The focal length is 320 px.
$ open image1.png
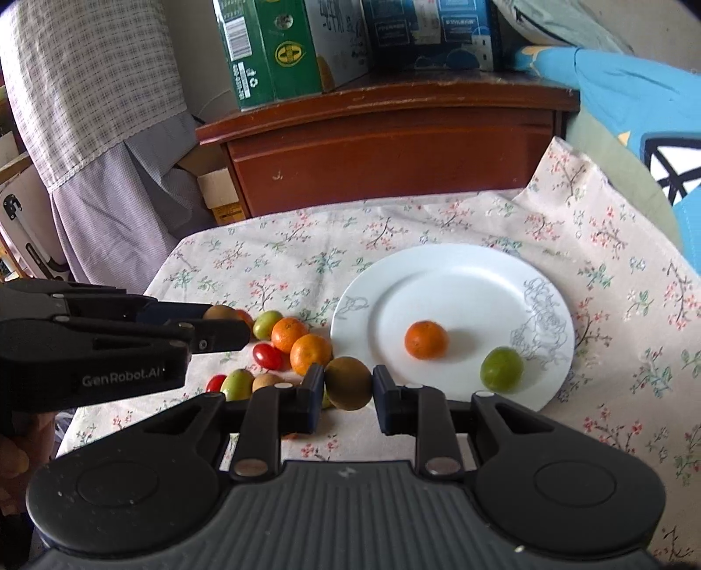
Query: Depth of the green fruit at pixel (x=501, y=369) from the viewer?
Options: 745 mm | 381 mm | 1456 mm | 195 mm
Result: 195 mm
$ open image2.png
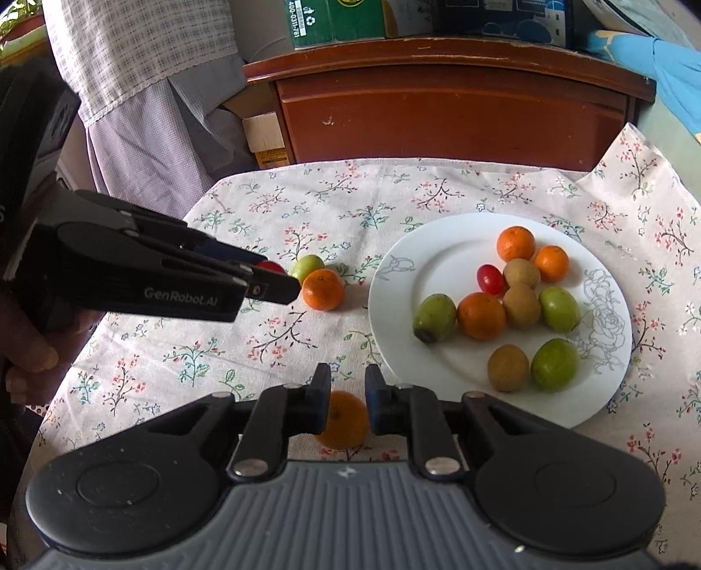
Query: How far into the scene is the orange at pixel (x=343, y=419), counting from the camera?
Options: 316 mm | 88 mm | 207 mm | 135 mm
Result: 135 mm
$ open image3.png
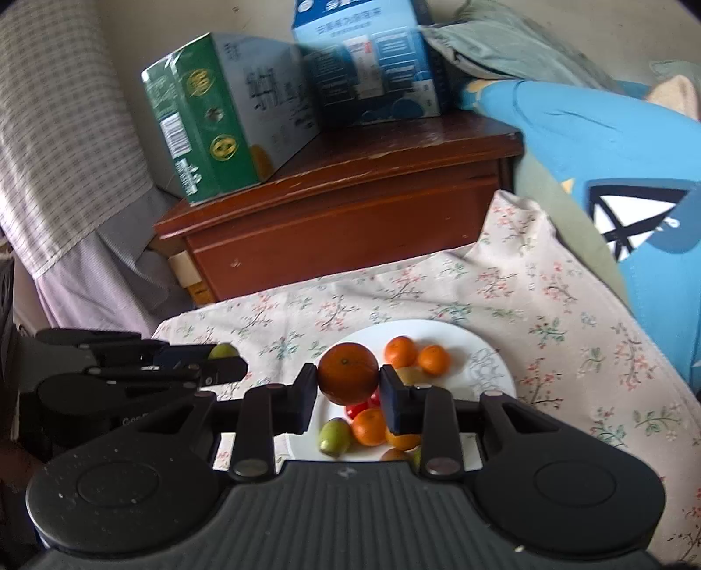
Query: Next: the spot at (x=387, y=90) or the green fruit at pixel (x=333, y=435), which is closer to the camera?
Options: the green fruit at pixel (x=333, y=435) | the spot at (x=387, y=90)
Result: the green fruit at pixel (x=333, y=435)
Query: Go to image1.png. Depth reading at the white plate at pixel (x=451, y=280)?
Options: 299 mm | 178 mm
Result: 299 mm
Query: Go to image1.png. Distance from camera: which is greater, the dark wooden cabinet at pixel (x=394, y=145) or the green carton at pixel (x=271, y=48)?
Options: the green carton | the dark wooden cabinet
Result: the dark wooden cabinet
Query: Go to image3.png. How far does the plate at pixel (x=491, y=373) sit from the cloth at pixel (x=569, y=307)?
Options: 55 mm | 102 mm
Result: 102 mm
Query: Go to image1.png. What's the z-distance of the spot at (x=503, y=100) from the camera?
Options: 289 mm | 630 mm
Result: 289 mm
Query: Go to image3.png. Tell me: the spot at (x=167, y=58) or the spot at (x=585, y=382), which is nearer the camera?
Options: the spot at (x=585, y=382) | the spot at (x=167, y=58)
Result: the spot at (x=585, y=382)
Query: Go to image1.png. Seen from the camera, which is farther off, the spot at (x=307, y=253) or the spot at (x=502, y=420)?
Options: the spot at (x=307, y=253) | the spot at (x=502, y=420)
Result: the spot at (x=307, y=253)
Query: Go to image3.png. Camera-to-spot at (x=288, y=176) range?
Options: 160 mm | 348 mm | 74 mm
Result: 348 mm
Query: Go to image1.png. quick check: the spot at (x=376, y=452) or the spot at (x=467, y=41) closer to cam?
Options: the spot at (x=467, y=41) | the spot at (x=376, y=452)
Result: the spot at (x=376, y=452)
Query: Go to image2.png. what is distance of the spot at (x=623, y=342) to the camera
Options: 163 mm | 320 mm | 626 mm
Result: 163 mm
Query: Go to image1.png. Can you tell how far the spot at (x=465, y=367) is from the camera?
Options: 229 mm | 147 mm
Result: 229 mm
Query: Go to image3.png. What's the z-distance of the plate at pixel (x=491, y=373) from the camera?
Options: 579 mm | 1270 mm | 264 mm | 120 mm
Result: 264 mm
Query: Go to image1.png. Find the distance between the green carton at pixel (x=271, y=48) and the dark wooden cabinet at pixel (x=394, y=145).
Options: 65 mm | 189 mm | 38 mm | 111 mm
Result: 189 mm
